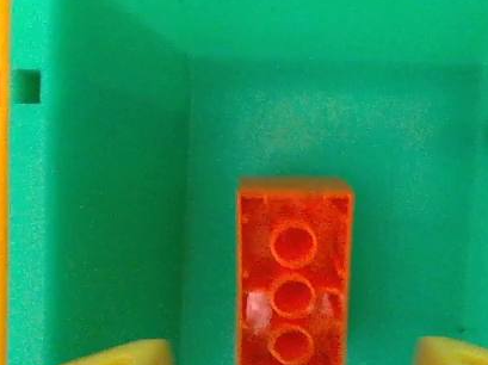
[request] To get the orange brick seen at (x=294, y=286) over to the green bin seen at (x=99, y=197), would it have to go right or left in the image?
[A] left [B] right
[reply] A
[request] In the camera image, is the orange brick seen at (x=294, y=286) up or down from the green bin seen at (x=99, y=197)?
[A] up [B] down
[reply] B
